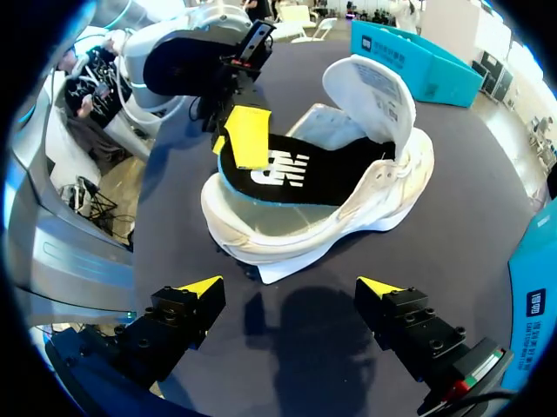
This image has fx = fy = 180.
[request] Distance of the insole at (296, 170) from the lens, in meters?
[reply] 0.130 m or so.
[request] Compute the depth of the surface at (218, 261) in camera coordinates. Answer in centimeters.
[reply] Looks like 20.7 cm.
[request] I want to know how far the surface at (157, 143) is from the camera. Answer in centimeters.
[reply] Around 32.8 cm.
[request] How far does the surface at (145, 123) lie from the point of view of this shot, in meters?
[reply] Close to 1.002 m.
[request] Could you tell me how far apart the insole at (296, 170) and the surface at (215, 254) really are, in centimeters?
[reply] Close to 15.1 cm.
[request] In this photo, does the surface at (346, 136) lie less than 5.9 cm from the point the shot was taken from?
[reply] no
